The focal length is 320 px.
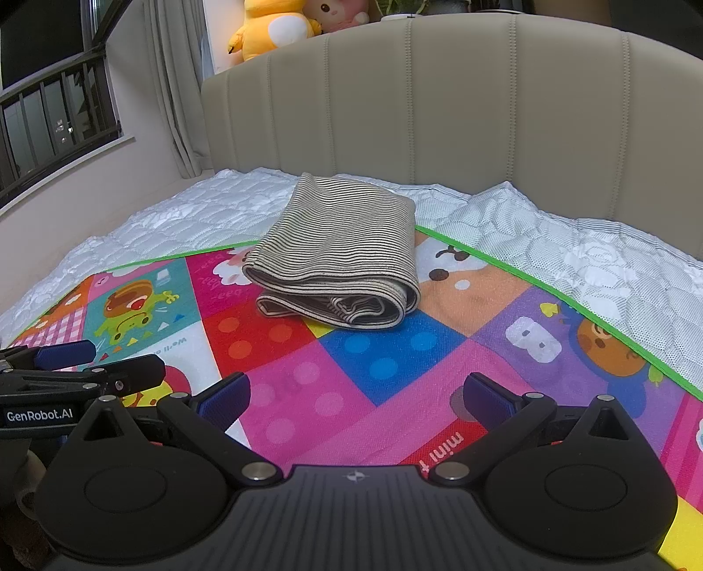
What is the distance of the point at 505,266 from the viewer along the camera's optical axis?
32.0 centimetres

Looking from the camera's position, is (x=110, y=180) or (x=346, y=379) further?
(x=110, y=180)

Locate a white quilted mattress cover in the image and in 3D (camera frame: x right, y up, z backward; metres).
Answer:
[571,245], at (0.280, 0.066, -0.352)

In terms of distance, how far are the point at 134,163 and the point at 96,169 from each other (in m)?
0.209

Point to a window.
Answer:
[52,110]

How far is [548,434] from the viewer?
0.073 meters

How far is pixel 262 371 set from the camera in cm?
26.7

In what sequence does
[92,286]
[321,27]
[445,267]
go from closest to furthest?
1. [445,267]
2. [92,286]
3. [321,27]

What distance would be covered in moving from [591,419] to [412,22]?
60.7 centimetres

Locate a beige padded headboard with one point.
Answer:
[439, 101]

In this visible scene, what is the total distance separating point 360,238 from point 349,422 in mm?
174

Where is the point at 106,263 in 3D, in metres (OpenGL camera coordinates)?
(-0.488, 0.066, -0.513)

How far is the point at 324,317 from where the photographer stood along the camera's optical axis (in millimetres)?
297

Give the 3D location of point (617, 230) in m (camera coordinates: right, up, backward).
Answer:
(0.395, 0.100, -0.367)

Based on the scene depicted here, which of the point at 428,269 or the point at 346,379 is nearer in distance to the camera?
the point at 346,379

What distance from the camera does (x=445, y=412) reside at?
208 mm

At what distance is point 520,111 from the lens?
0.387m

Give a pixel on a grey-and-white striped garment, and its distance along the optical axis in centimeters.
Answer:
(338,259), 29.5 centimeters

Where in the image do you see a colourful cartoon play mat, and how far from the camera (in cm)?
(395, 364), 25.3 cm

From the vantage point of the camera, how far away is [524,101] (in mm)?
375

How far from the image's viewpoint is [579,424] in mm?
66

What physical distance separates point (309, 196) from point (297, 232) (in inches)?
2.56
